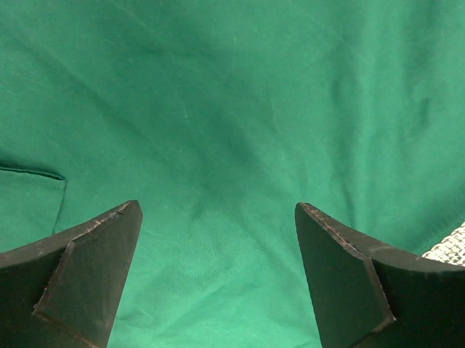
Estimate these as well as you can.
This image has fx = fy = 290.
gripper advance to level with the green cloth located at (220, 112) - 7 centimetres.
